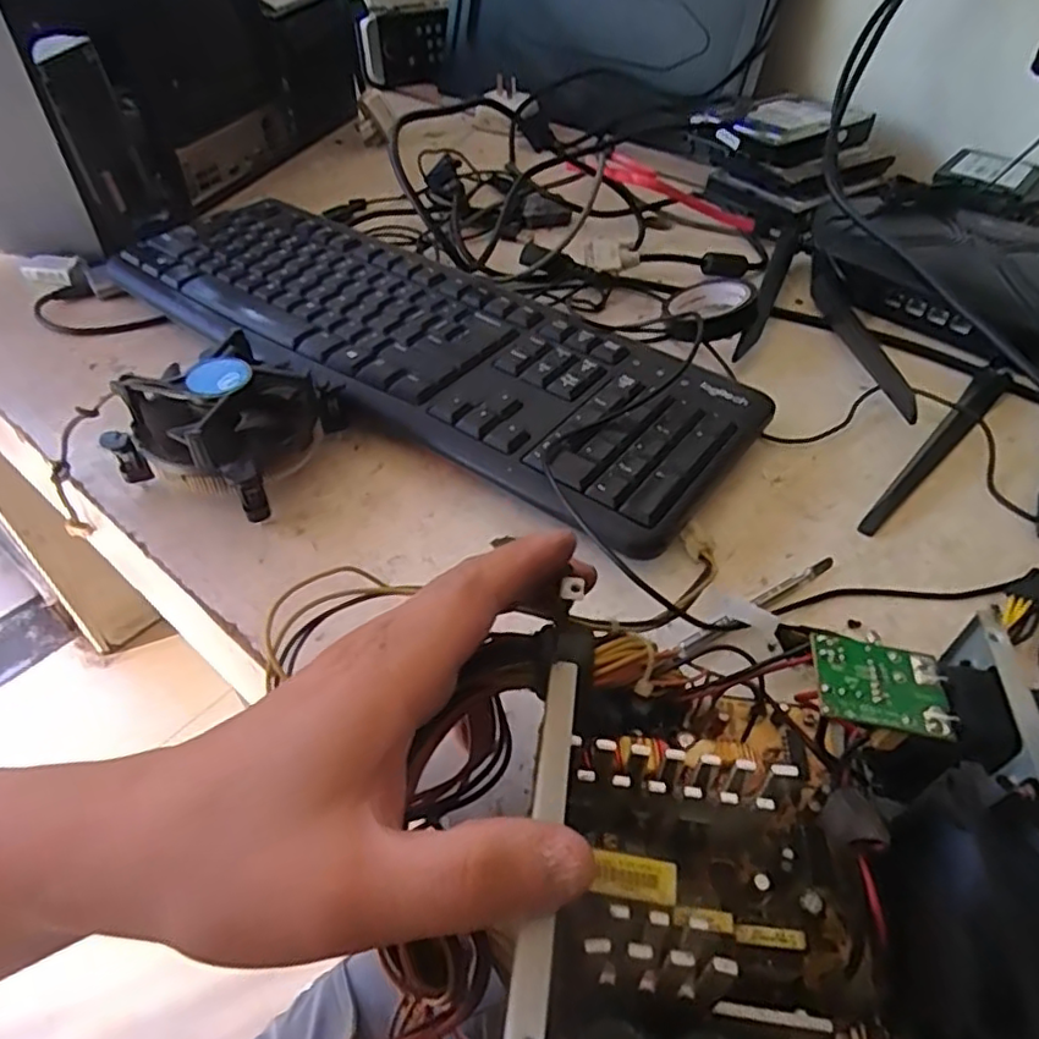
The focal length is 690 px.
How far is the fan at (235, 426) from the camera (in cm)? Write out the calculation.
Opposite edges: (124, 374), (283, 473)
Real size ≈ 9.7 cm
Size in the image = √((283 − 124)² + (473 − 374)²) = 187 px
Distance from the camera = focal length × real size / size in the image = 690 × 9.7 / 187 = 35.8 cm
